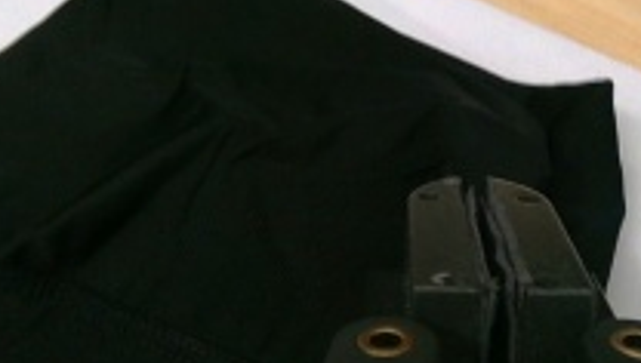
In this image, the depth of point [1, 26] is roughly 9 inches.
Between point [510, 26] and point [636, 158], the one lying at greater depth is point [510, 26].
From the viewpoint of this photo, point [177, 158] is 7 inches away.
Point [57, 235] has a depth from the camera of 7 inches.
